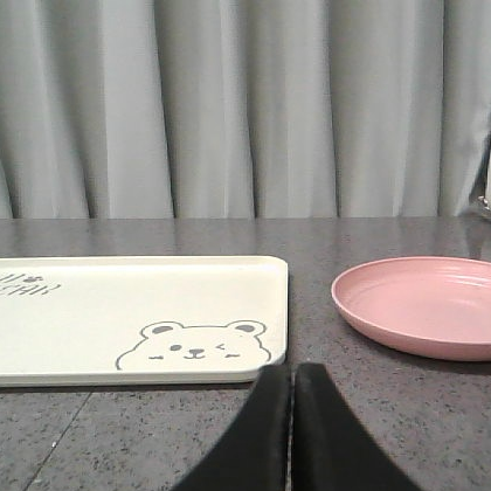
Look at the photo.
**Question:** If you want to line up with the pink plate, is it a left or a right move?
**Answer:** Right.

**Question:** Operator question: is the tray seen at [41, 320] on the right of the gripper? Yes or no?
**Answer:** No.

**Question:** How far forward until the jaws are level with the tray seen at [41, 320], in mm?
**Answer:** ~355 millimeters.

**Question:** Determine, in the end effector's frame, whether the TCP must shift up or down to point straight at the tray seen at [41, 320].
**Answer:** Down.

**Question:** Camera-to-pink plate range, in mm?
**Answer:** ~510 millimeters.

